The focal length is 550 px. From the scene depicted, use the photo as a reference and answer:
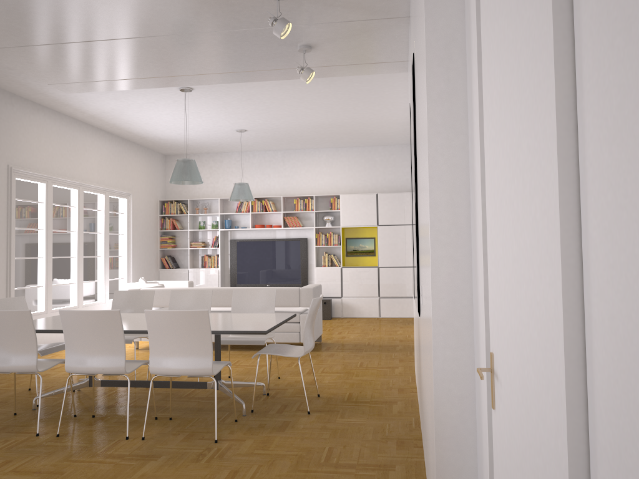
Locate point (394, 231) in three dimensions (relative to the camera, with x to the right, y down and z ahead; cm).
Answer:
(148, 8, 1097)

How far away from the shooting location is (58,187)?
8.40m

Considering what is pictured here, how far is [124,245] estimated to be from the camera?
10362 millimetres

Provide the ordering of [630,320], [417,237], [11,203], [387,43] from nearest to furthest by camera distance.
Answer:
[630,320]
[417,237]
[387,43]
[11,203]

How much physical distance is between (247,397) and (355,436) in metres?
1.44

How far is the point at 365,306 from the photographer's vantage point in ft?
36.1

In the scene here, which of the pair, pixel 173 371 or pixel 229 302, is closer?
pixel 173 371

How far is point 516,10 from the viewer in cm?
118

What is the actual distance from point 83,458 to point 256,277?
799cm

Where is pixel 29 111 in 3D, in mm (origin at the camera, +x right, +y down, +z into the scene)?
(-4038, -1625, 7708)

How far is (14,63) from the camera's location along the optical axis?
18.8ft

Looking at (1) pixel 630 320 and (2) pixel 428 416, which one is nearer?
(1) pixel 630 320

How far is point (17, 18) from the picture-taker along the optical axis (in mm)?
4658

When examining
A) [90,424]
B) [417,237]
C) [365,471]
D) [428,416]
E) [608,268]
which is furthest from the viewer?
[90,424]

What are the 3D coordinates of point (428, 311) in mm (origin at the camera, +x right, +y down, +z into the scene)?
(494, 379, 2508)

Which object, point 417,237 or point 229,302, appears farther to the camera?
point 229,302

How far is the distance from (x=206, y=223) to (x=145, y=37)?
701cm

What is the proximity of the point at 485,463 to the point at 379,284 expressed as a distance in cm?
904

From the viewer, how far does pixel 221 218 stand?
11628mm

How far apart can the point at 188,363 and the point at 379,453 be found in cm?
144

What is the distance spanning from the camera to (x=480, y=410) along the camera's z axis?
2.07 meters

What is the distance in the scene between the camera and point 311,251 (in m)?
11.5

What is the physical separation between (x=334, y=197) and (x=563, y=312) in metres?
10.4
